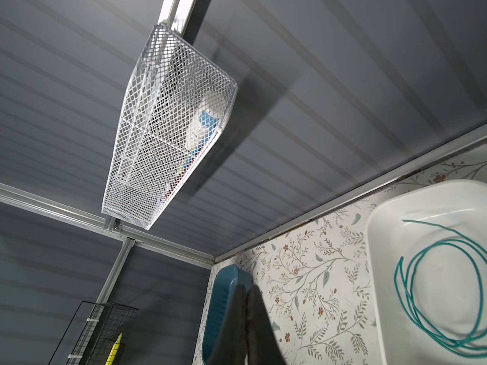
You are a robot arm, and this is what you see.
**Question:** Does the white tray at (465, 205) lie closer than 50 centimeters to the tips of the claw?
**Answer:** yes

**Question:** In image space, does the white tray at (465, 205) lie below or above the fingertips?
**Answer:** above

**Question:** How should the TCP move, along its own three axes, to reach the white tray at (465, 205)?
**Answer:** 29.9 centimeters to the right, 6.8 centimeters down, 16.9 centimeters forward

